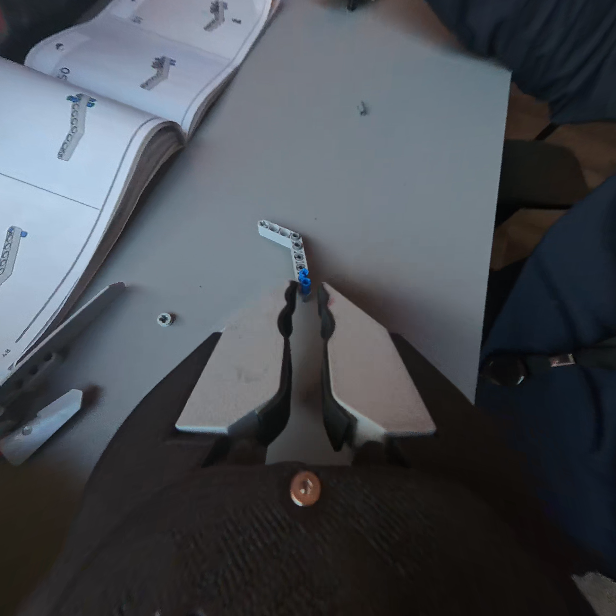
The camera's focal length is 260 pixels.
| the bent white holed plastic beam near 291,244 depth (from camera) | 0.17 metres |
| Distance (the bent white holed plastic beam near 291,244, the grey table near 383,186) | 0.09 metres |
| viewer distance to the grey table near 383,186 | 0.20 metres |
| d_depth(the surface at 316,178, the surface at 285,408) | 0.12 metres |
| the surface at 129,98 distance from lens | 0.19 metres |
| true distance the surface at 511,146 to the surface at 567,306 | 0.24 metres |
| estimated depth of the surface at 382,503 | 0.05 metres |
